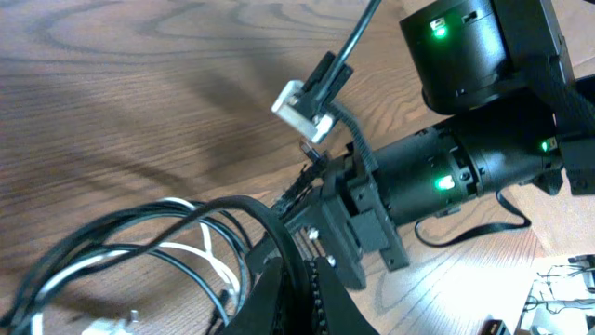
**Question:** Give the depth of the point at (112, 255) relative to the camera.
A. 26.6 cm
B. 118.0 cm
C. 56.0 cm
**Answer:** A. 26.6 cm

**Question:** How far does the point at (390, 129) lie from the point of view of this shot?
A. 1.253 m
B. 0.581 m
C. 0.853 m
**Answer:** B. 0.581 m

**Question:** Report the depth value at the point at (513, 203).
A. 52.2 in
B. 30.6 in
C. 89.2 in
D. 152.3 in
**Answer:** B. 30.6 in

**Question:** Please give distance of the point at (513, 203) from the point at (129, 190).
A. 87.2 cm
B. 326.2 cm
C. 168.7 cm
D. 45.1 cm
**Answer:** A. 87.2 cm

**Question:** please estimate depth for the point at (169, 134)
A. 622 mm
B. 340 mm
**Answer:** B. 340 mm

